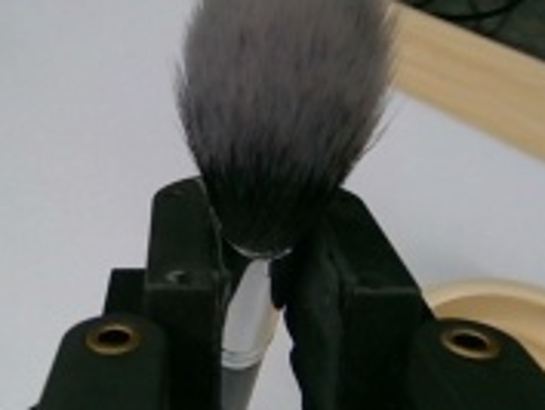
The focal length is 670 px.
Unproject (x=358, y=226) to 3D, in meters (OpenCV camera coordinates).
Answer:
(0.011, 0.003, 0.089)

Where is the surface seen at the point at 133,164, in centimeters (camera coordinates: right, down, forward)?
(-9.0, -2.6, 42.2)

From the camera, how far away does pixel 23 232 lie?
39.9 cm

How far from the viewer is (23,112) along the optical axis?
46.1cm

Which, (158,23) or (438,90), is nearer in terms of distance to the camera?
(438,90)

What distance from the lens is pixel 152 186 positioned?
1.348 ft

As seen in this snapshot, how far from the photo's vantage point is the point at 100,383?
6.2 centimetres

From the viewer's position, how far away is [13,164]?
1.417 ft

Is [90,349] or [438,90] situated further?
[438,90]

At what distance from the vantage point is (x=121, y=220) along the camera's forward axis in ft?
1.306

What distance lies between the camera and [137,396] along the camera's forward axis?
0.199 feet

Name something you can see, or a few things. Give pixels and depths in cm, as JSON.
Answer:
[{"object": "silver ferrule", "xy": [244, 328], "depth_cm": 10.7}]

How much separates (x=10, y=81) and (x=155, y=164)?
0.152m

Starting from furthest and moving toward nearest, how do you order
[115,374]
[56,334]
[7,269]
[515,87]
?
[515,87] > [7,269] > [56,334] > [115,374]

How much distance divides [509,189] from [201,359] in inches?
13.57

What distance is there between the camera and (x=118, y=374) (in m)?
0.063

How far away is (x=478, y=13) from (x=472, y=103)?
110.7 centimetres

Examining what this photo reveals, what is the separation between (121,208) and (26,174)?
78mm
